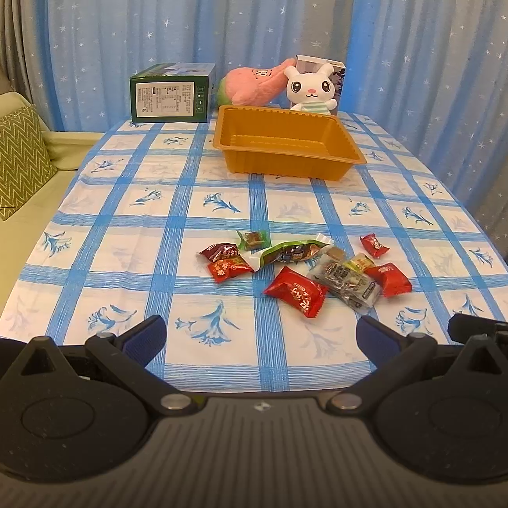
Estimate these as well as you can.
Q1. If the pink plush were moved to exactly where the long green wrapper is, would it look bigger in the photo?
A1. yes

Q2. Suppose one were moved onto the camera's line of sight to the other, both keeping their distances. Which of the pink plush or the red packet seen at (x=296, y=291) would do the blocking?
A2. the red packet

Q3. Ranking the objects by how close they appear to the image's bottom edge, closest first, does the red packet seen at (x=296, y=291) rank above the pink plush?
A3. yes

